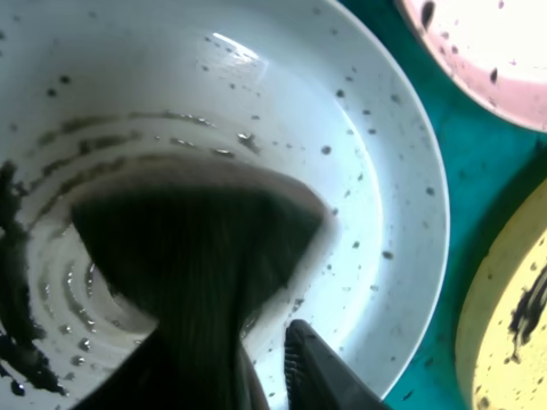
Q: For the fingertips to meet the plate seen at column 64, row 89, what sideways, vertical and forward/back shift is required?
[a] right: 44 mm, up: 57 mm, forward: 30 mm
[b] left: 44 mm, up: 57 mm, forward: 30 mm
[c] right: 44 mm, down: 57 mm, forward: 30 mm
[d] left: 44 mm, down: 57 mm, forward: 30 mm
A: [b] left: 44 mm, up: 57 mm, forward: 30 mm
